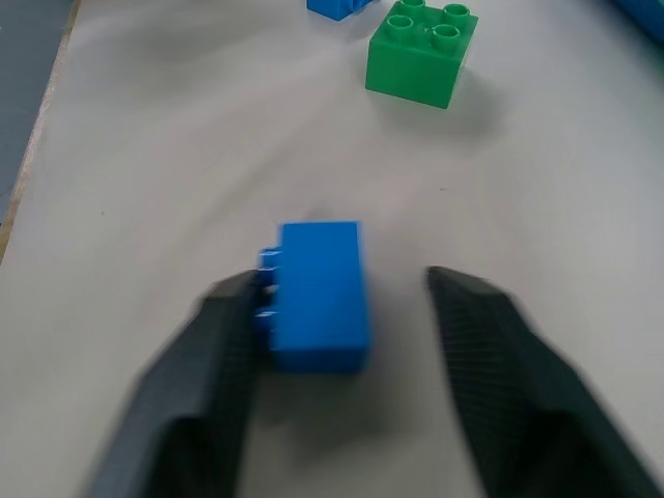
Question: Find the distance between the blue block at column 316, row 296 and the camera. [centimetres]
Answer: That's 8.8 centimetres.

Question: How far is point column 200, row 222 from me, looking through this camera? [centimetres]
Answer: Roughly 11.3 centimetres from the viewpoint.

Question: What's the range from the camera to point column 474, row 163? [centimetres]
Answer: Estimated at 13.0 centimetres.

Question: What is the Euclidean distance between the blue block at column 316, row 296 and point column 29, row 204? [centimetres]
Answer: Close to 8.8 centimetres.

